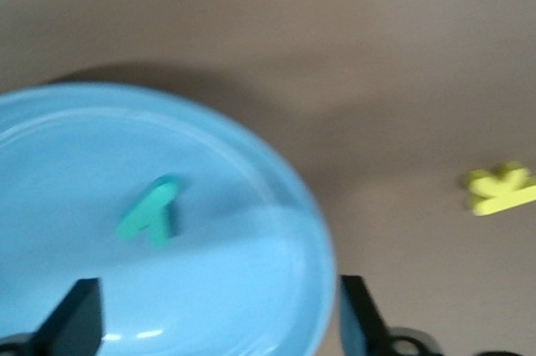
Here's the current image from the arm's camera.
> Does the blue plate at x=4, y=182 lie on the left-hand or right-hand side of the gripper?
left
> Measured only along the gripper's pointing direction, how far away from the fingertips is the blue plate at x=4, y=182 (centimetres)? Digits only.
4
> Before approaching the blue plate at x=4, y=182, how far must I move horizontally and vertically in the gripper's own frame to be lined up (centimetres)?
9 to the left / 3 up
